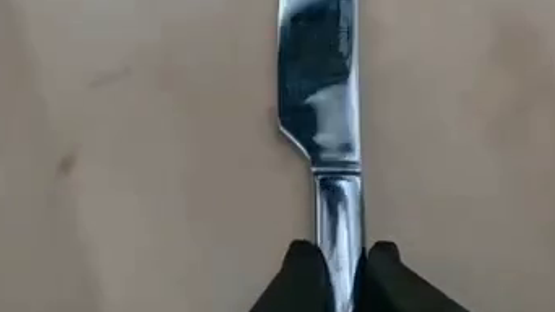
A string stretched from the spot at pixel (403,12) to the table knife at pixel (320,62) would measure 0.02 m.
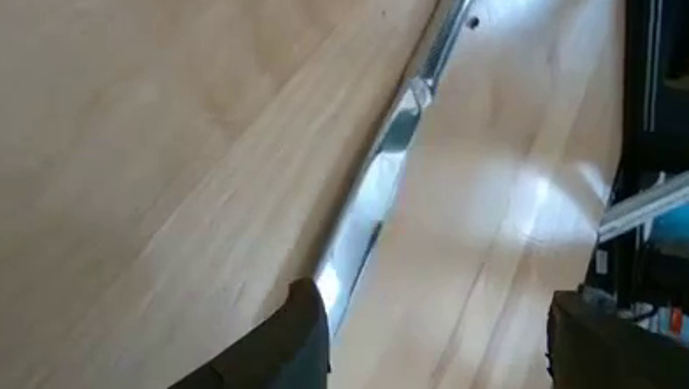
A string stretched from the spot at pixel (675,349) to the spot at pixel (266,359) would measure 0.06 m.
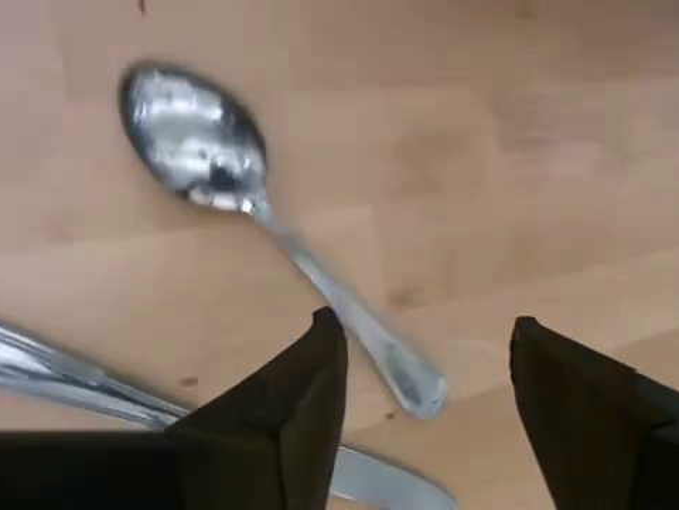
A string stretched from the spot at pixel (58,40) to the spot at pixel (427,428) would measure 0.20 m.
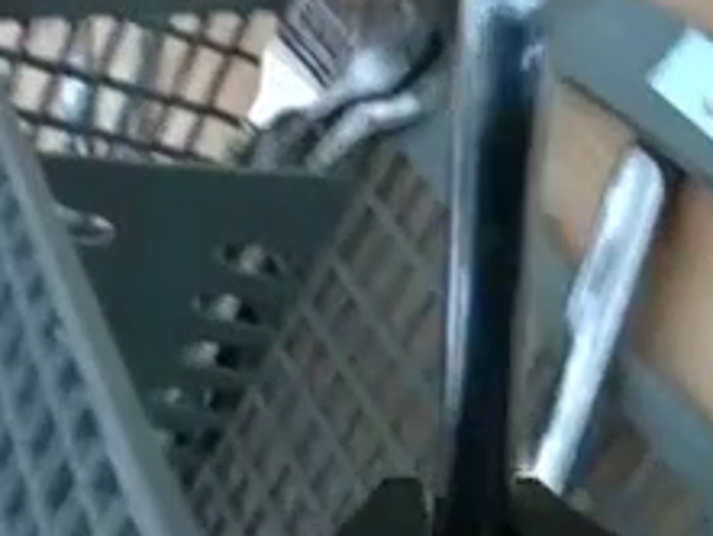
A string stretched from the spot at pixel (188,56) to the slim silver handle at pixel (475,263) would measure 0.29 m.
